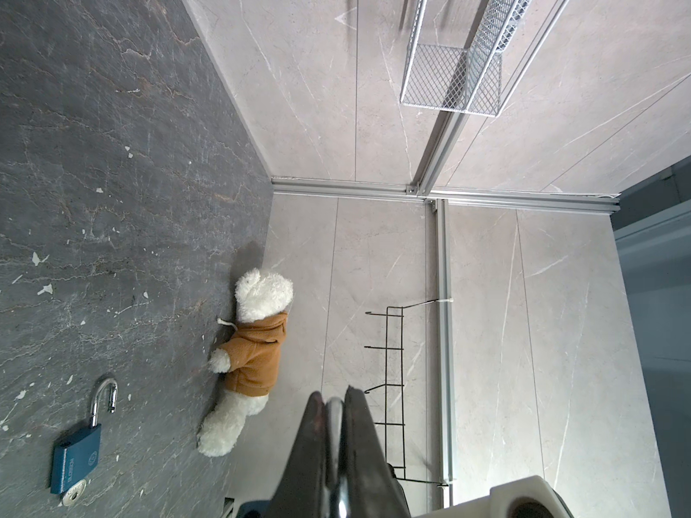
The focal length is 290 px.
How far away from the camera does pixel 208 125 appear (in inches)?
17.02

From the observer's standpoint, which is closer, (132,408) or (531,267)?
(132,408)

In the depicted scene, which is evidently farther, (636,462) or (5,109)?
(636,462)

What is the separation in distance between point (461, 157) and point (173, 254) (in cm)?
61.9

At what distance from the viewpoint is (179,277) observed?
1.295 feet

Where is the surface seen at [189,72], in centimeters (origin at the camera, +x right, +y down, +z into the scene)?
(-21.1, -23.6, 37.6)

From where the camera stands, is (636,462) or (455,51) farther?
(636,462)

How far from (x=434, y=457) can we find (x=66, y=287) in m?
0.734

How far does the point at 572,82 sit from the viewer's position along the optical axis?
46.7 centimetres

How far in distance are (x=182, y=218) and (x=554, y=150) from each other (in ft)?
2.422

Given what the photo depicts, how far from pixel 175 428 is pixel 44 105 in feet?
1.287

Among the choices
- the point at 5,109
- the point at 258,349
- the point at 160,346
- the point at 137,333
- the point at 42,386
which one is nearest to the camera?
the point at 5,109

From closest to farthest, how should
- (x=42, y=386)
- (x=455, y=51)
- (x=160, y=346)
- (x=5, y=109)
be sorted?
(x=5, y=109) → (x=42, y=386) → (x=160, y=346) → (x=455, y=51)

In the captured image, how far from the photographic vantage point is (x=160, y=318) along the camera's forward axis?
0.364 meters

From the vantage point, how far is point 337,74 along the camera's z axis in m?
0.485

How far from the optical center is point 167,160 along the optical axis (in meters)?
0.348

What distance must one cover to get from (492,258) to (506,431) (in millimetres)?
383

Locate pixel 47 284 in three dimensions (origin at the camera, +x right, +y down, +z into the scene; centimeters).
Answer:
(-23.5, 1.9, 22.4)

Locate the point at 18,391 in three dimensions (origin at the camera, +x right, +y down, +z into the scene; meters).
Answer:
(-0.241, 0.091, 0.212)

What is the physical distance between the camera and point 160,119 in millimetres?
331

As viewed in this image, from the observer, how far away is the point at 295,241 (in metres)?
0.818

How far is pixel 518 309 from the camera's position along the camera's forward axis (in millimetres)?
754

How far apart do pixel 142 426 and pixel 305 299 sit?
0.460m
